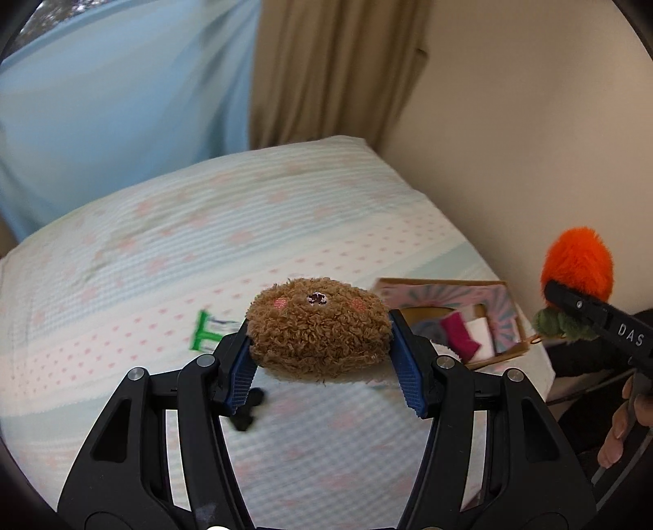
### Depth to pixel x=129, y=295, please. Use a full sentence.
The camera sees pixel x=129, y=295 at a depth of 355 millimeters.

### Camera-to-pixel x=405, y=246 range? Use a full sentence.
Measured from the camera, pixel x=405, y=246 is 554 millimeters away.

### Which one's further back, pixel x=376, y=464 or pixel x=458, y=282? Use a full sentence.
For pixel x=376, y=464 versus pixel x=458, y=282, the deeper object is pixel x=458, y=282.

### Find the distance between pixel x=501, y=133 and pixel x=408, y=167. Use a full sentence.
Measured in 3D, the distance from pixel x=501, y=133 to pixel x=408, y=167 is 408 millimeters.

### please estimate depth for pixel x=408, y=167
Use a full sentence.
From the lens, pixel x=408, y=167 is about 901 millimeters away.

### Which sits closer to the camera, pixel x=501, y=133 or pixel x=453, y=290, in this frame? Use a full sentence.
Of pixel x=501, y=133 and pixel x=453, y=290, nearest the camera position is pixel x=453, y=290.

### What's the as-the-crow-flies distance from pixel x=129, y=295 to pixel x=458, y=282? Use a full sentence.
Pixel x=129, y=295 and pixel x=458, y=282 are 605 millimeters apart.

